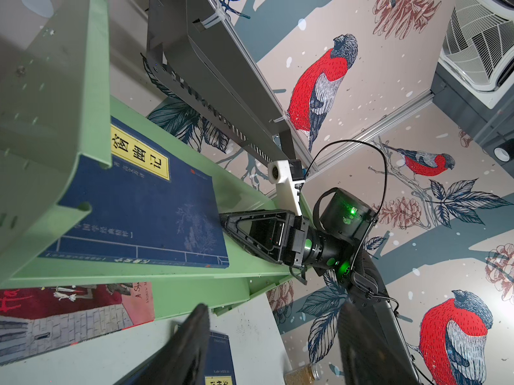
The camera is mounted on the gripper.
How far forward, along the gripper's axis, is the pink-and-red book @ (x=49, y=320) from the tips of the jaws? approximately 7.6cm
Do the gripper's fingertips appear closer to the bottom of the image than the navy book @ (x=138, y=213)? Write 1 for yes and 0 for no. 1
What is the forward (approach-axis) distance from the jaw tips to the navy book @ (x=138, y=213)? approximately 9.6cm
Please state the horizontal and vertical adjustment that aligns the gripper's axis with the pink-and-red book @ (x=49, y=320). left 22.5cm, down 12.2cm
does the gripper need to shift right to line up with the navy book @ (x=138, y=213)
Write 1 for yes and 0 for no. 0
